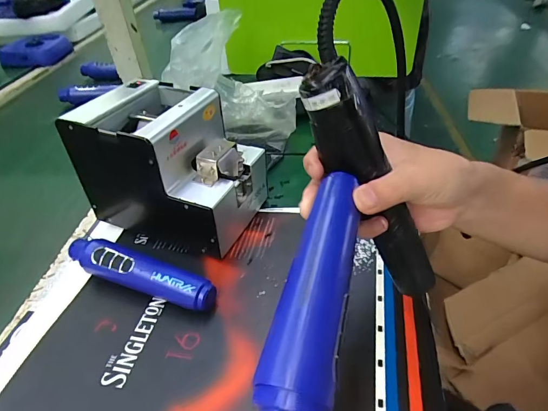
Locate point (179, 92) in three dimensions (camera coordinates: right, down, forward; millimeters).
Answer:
(-113, -136, 445)

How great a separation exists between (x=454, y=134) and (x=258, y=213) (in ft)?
5.72

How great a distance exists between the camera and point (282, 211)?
1.552 ft

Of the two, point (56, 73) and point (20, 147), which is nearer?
point (20, 147)

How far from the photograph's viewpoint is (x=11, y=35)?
3.563 feet

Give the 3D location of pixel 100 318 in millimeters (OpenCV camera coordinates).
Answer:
(-170, 111, 363)

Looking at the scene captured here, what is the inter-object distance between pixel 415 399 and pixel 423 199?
0.547ft

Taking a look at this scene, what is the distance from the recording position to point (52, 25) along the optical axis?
108.4cm

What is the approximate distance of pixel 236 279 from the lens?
39.6cm

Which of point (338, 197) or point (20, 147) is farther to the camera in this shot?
point (20, 147)

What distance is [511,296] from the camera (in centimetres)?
101.2

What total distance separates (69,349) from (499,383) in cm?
108.2

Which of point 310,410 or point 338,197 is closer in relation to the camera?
point 310,410

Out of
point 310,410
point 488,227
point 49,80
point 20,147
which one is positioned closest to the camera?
point 310,410

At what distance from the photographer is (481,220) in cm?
31.2

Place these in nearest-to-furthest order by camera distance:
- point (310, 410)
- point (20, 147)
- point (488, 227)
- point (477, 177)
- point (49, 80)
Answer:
point (310, 410) < point (477, 177) < point (488, 227) < point (20, 147) < point (49, 80)

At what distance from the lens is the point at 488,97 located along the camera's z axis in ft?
3.47

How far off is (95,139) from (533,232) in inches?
16.65

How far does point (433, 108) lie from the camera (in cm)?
183.3

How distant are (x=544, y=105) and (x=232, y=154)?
3.669 feet

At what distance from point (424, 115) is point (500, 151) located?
0.70m

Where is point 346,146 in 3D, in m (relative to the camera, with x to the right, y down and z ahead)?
(0.053, -0.043, 0.269)

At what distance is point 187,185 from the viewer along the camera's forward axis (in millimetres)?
385
